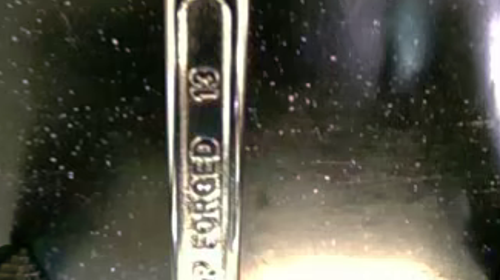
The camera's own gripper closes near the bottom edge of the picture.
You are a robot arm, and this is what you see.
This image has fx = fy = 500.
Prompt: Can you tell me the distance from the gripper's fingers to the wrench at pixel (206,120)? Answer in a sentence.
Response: The wrench at pixel (206,120) sits 1.4in from the gripper's fingertips.

